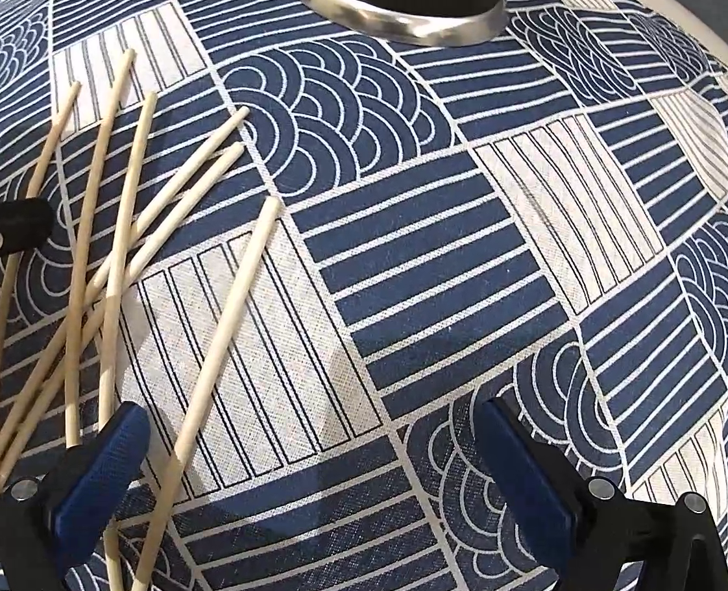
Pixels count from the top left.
What's the depth of the chopsticks at x=126, y=265 in this frame (mm)?
117

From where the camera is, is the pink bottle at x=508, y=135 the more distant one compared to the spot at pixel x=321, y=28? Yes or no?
not in the image

